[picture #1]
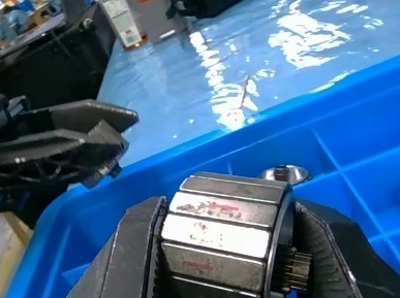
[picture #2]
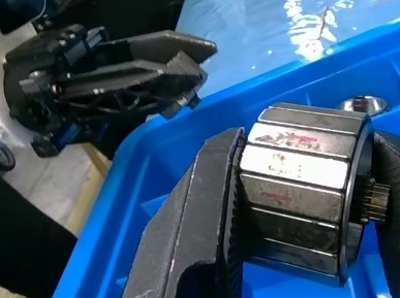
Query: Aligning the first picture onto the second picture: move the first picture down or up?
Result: up
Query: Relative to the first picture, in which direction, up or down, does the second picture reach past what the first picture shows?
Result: down
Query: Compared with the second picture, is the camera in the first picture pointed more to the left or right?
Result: right
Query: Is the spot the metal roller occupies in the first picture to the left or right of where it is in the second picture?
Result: left
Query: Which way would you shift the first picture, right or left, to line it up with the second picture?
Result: right
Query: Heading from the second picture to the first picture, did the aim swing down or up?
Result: up
